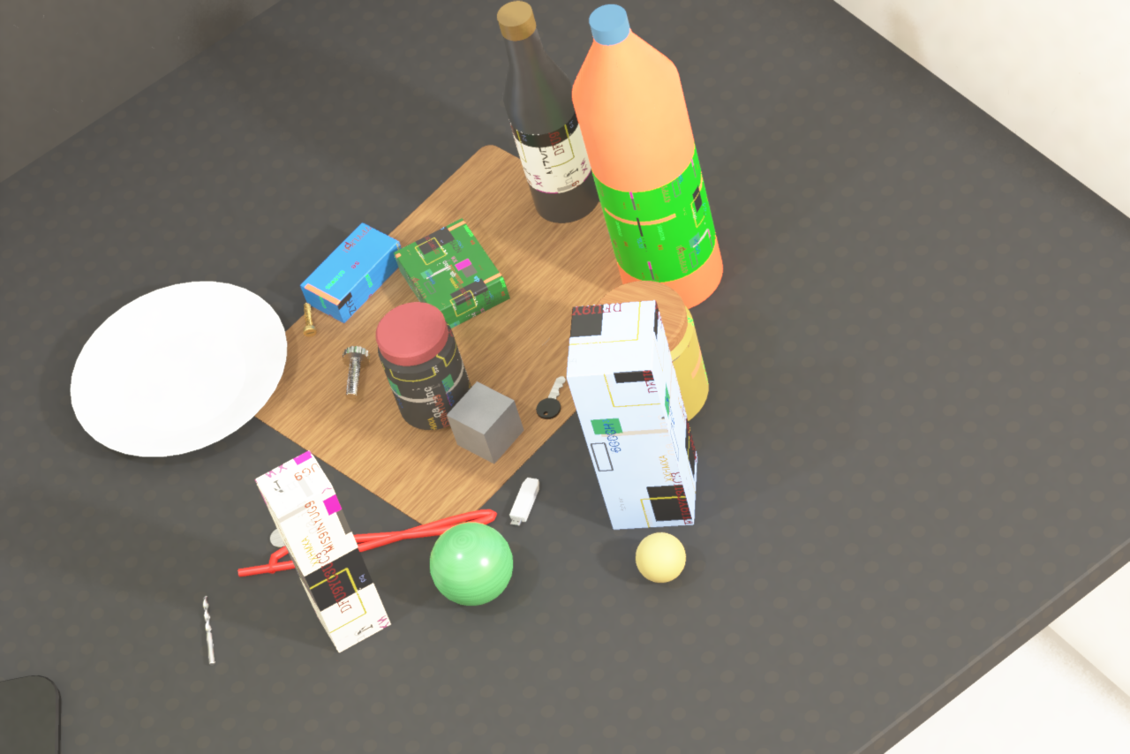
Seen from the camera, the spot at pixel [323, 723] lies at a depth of 233cm.
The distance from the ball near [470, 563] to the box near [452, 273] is 34cm.
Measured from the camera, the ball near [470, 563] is 232cm away.
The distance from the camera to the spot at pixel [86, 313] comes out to 266cm.
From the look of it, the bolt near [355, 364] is 254cm from the camera.
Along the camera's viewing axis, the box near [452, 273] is 256cm out.
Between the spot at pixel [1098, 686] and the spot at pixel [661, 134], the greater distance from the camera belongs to the spot at pixel [1098, 686].
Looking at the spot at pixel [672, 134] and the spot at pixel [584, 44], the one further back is the spot at pixel [584, 44].
